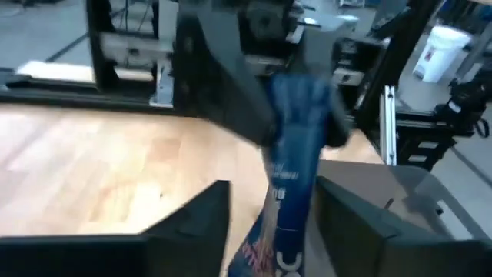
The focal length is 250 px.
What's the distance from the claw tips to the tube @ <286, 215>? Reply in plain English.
The fingertips are 2.3 cm from the tube @ <286, 215>.
